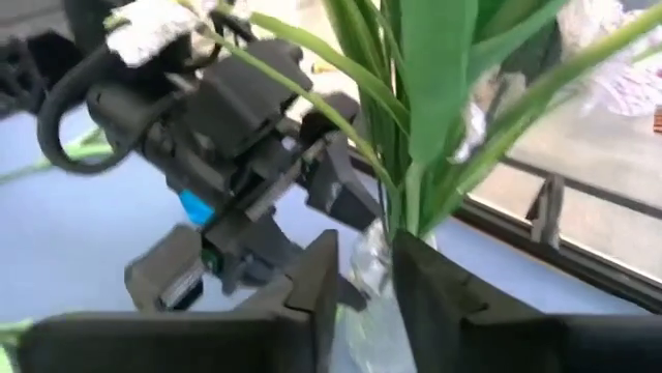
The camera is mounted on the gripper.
Can you measure pixel (77, 284) to pixel (26, 241)? Report lengths in mm. -> Straight line: 98 mm.
Give an estimate of the distance between pixel (563, 245) and pixel (158, 131). Report lengths in mm. -> roughly 349 mm
What is the distance between pixel (378, 319) and pixel (617, 234), measured point to point? Report lengths in mm. -> Estimated: 1623 mm.
Depth estimate for pixel (378, 319), please. Report lengths in mm. -> The camera is 203 mm from pixel (378, 319).
Is it the case that pixel (69, 276) is closer to the camera than pixel (617, 234)? (Y/N) -> Y
Taking pixel (158, 131) as the reference, how far behind it is pixel (26, 241) in depth? Report lengths in mm. -> Depth difference is 175 mm.
